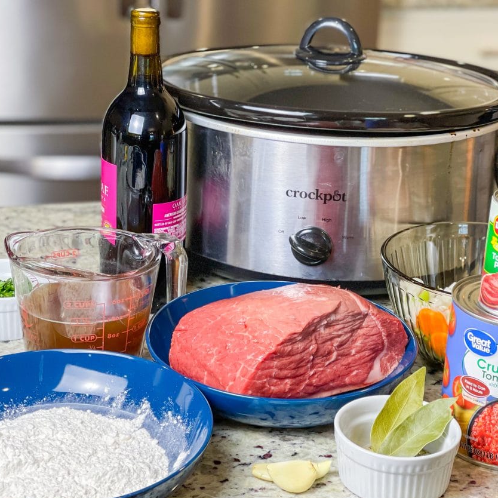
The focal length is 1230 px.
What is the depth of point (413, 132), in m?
1.151
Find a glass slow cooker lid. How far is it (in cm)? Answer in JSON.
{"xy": [340, 88], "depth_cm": 123.8}
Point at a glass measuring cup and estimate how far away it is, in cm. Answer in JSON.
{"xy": [90, 285], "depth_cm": 100.5}
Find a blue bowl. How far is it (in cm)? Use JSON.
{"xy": [252, 402], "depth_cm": 94.5}
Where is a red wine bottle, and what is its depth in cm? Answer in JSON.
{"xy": [145, 147], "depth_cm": 109.9}
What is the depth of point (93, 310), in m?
1.018
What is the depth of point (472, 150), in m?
1.186
